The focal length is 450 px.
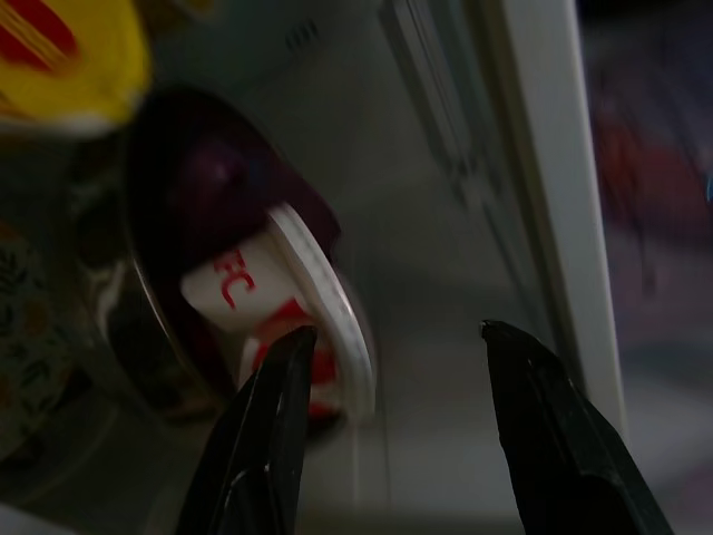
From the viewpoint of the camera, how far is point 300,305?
0.143 metres

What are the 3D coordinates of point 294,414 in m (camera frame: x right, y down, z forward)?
(-0.012, 0.029, 0.086)

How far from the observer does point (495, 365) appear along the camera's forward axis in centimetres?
9.8

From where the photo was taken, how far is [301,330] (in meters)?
0.107

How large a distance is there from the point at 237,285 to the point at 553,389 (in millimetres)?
98

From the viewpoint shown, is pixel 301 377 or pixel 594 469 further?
pixel 301 377

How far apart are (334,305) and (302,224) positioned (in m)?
0.029

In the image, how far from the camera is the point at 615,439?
71 millimetres

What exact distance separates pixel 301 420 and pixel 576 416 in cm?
5.1

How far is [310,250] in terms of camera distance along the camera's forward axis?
0.460ft

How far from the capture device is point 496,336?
9.7 centimetres

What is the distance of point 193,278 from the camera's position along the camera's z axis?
0.483 ft

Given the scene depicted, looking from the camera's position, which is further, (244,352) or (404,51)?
(404,51)

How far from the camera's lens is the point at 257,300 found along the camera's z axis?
0.142m

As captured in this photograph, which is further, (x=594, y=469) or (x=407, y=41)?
(x=407, y=41)

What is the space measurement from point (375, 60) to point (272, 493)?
34.5cm

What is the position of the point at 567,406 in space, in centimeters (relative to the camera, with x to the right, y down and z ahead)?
(3.5, 2.4, 7.5)
